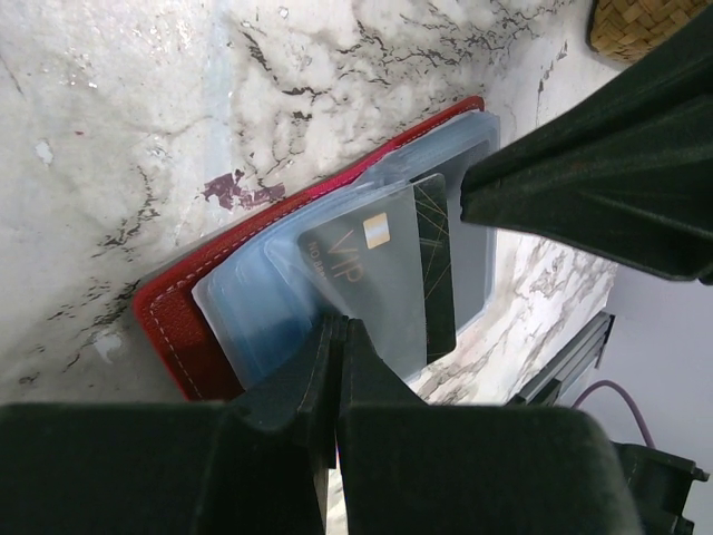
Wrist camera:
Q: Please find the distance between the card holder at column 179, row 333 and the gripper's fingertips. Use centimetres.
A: 5.6 cm
